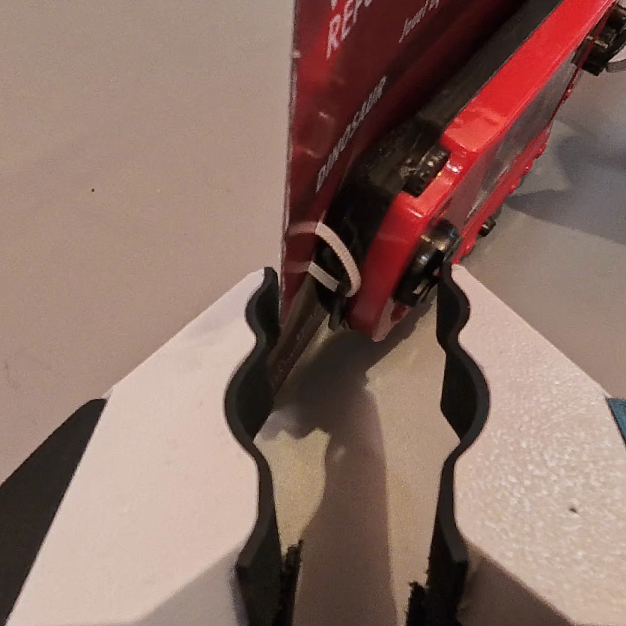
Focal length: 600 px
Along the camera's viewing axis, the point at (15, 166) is 0.21 m out.
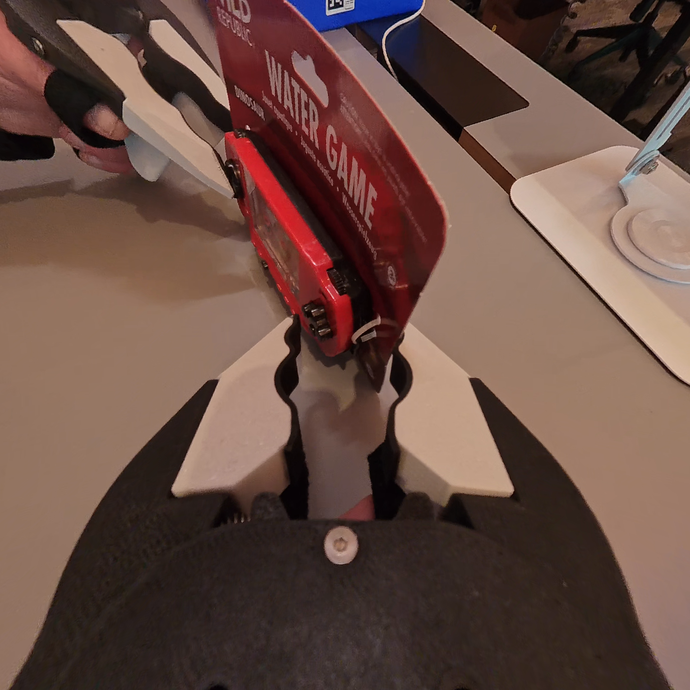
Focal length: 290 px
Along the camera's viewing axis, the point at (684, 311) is 0.22 m out.
